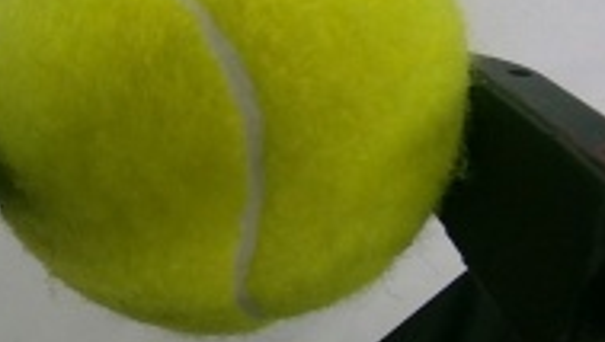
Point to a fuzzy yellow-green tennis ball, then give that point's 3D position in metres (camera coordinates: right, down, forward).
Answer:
(219, 78), at (-0.010, -0.011, 0.080)

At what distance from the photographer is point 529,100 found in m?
0.098

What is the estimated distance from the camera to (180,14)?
7.8cm

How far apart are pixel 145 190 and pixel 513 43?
19.2 cm

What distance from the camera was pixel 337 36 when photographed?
83 millimetres

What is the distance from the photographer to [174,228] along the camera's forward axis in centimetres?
8.7

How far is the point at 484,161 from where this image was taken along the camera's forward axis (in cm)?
10.5

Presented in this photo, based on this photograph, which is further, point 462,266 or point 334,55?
point 462,266

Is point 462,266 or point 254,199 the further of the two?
point 462,266

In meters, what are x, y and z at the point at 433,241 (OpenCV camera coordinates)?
(0.045, 0.025, 0.264)

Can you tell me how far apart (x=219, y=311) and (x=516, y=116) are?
0.154 ft

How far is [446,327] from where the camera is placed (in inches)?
12.81

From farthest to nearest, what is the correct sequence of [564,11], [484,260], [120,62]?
[564,11] > [484,260] > [120,62]

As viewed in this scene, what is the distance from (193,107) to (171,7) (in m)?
0.012

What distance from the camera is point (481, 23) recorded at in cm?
24.1

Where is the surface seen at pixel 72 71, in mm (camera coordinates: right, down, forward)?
(-28, -12, 82)

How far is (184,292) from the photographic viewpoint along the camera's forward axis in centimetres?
9.1
